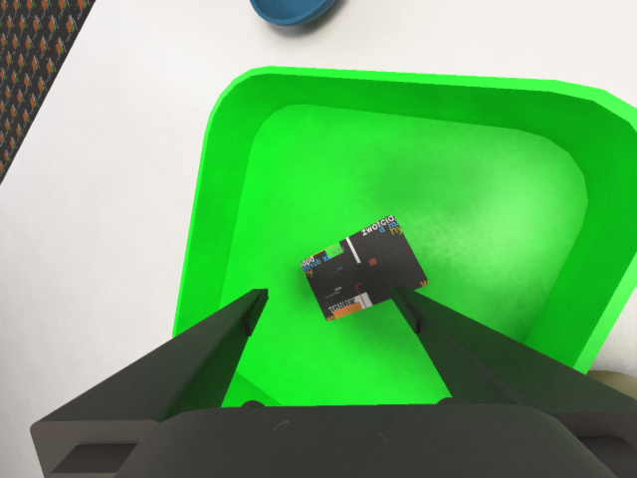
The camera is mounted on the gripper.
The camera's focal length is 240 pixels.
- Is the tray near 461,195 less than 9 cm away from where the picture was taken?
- no
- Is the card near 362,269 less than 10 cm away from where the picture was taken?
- no
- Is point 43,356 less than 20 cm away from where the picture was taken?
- no
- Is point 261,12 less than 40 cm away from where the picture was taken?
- yes
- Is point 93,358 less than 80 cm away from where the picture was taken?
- yes
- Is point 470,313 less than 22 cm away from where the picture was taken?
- yes
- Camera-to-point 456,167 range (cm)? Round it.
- The camera is 15 cm from point 456,167.
